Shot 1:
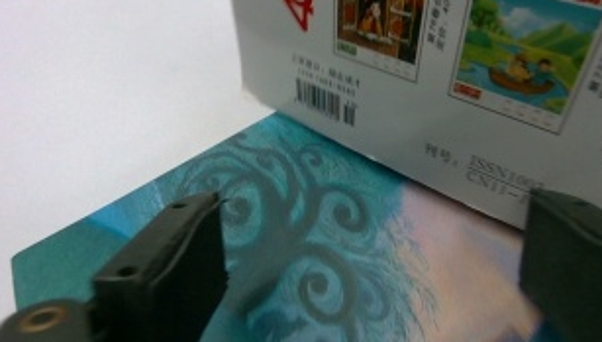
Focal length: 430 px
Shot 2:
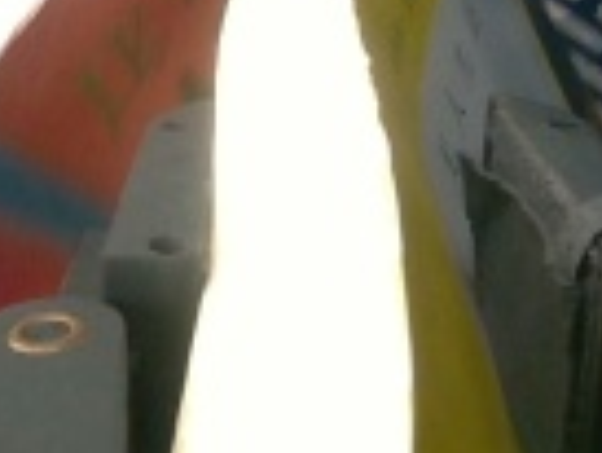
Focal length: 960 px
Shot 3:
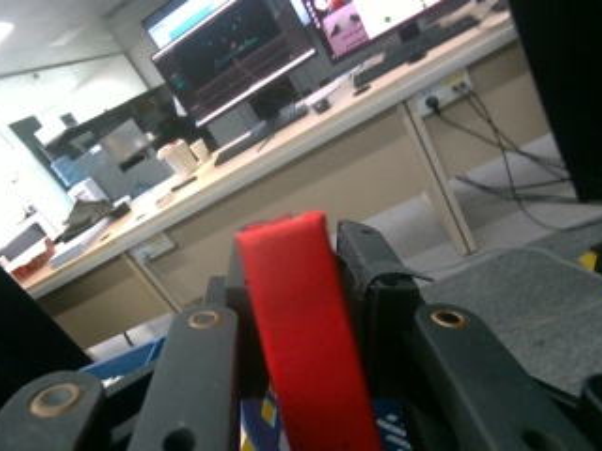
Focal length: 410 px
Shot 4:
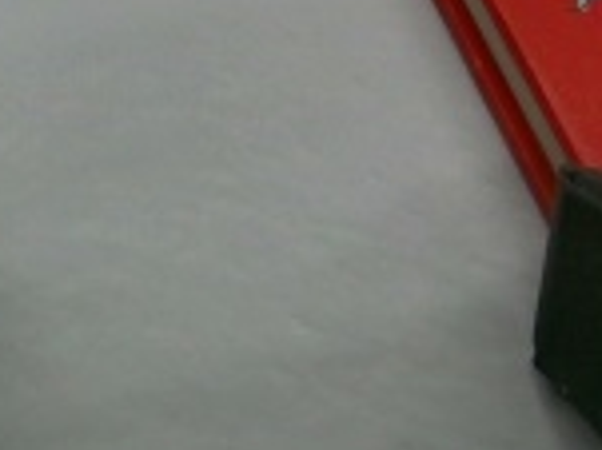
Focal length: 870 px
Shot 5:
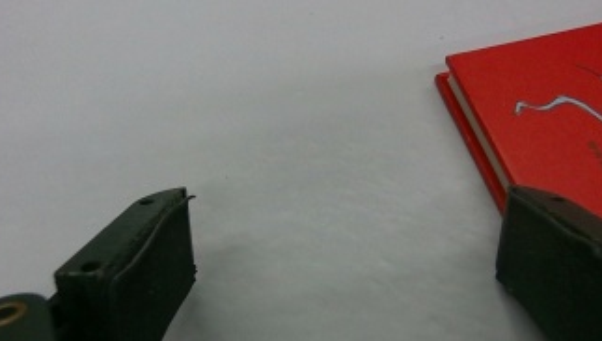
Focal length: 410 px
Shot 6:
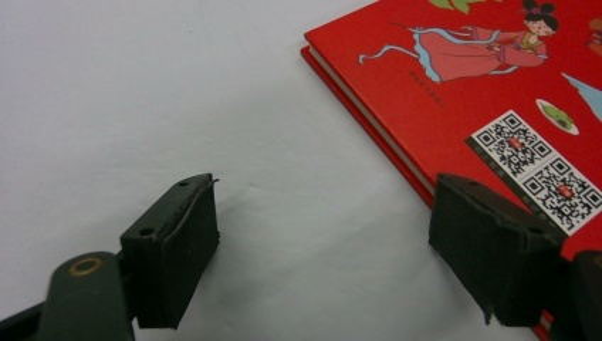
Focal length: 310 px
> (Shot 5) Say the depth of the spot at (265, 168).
~0.121 metres.
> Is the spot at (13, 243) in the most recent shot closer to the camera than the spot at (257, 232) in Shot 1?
Yep.
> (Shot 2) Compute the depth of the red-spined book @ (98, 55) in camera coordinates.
~0.096 metres.
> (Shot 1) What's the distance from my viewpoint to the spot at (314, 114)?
~0.189 metres.
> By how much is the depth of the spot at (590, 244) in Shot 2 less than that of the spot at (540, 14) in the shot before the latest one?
0.066 metres.
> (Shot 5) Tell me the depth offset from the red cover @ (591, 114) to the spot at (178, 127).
~0.026 metres.
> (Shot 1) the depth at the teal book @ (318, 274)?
~0.153 metres.
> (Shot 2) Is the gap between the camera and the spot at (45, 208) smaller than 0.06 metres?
Nope.
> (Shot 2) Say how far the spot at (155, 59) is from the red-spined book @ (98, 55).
~0.007 metres.
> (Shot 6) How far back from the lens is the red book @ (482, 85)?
~0.104 metres.
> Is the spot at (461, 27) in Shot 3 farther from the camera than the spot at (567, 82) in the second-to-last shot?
Yep.
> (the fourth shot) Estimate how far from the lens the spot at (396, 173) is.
~0.118 metres.
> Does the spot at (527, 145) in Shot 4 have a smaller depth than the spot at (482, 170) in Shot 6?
Nope.
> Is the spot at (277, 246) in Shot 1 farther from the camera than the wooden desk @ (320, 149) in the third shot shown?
Nope.
